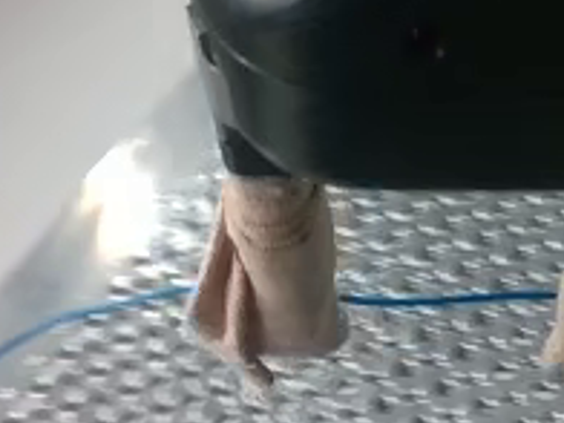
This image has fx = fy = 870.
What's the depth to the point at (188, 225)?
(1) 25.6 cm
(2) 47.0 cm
2
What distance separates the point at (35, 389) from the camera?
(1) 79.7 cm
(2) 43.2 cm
2
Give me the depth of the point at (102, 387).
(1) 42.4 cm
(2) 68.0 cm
1
